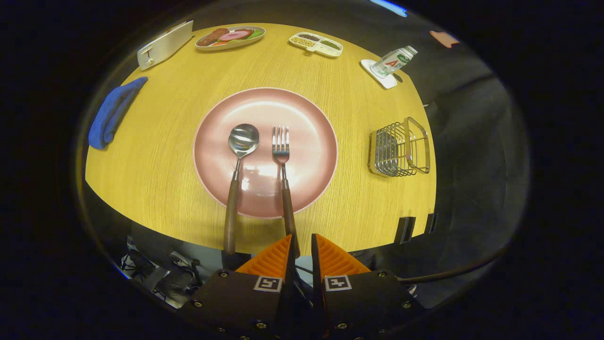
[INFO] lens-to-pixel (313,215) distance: 23.8 cm
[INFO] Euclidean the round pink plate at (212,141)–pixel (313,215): 20.2 cm
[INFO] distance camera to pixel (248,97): 19.6 cm
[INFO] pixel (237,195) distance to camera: 17.0 cm
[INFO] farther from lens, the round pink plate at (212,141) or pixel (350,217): Pixel (350,217)
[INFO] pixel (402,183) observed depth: 32.6 cm
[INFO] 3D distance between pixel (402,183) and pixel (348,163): 17.9 cm
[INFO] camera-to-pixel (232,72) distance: 21.0 cm
